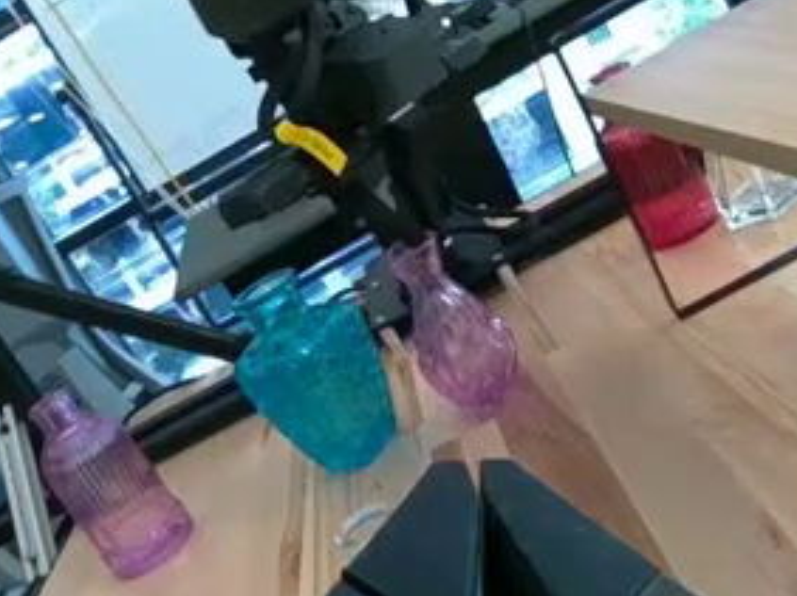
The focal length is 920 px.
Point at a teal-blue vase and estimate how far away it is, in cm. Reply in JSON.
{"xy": [309, 365], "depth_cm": 55.6}
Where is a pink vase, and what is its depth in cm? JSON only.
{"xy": [467, 354], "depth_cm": 55.6}
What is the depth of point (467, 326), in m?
0.558
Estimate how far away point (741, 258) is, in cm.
57.1
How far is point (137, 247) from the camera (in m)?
3.508
